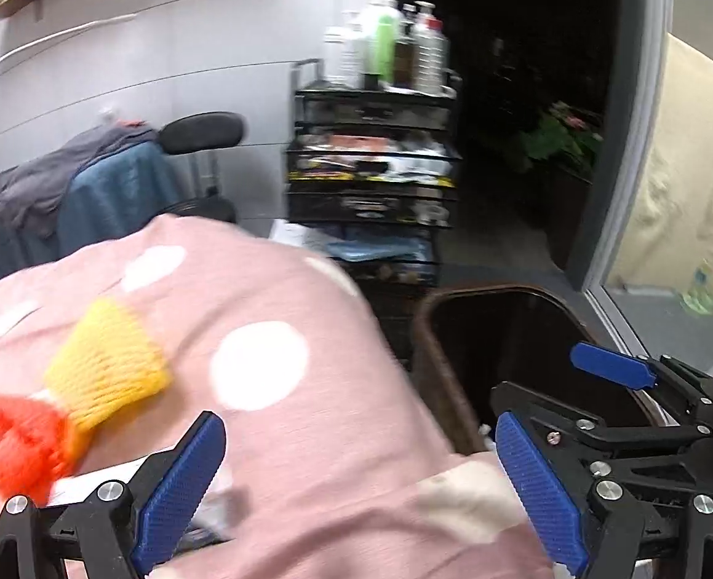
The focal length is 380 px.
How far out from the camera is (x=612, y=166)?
4.002ft

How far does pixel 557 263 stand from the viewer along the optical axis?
185.0 cm

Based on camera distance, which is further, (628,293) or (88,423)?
(628,293)

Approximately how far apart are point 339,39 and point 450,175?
45.9 centimetres

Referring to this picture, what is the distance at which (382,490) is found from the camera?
17.2 cm

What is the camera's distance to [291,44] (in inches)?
40.77

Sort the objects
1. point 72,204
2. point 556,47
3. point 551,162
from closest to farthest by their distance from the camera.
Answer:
1. point 72,204
2. point 551,162
3. point 556,47

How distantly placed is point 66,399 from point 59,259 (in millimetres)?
774

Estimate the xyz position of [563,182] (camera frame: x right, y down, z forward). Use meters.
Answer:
(1.125, -0.602, 1.792)

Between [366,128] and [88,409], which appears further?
[366,128]

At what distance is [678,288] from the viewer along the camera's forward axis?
147.4 cm

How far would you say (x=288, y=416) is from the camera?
21.5 cm

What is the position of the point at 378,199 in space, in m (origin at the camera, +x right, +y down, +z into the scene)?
(0.041, -0.169, 0.695)

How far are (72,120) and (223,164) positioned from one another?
0.746 m

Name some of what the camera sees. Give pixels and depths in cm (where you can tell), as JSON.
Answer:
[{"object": "yellow foam fruit net", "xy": [107, 366]}, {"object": "pink white-dotted blanket", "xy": [299, 513], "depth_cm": 15.4}, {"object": "orange foam fruit net", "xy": [21, 449]}]

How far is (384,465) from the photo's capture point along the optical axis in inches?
7.31

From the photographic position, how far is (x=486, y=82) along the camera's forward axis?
293.8 cm

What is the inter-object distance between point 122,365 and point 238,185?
1223 mm
